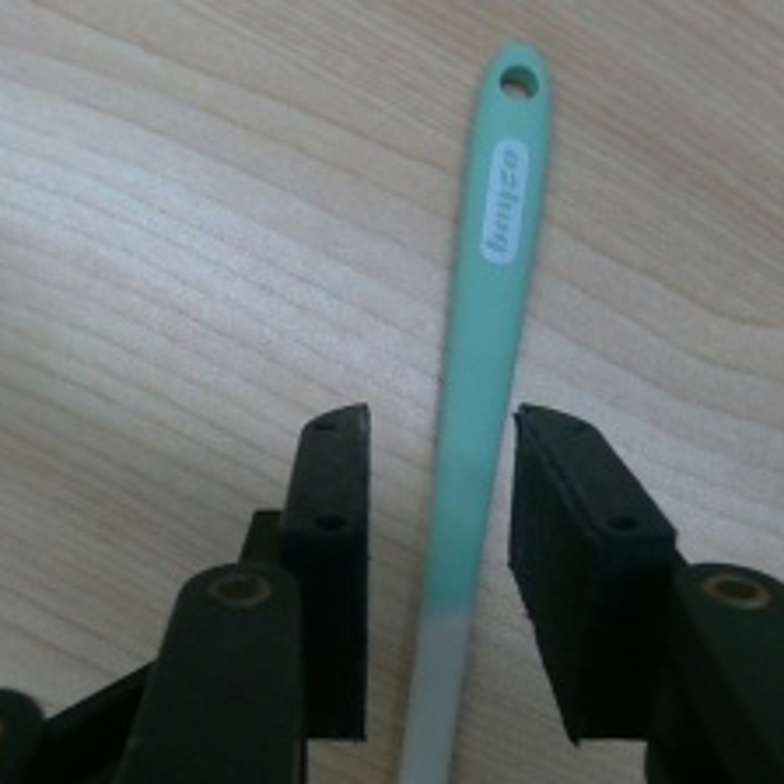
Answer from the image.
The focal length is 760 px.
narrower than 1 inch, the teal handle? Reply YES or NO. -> YES
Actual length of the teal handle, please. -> It's about 4 inches long.
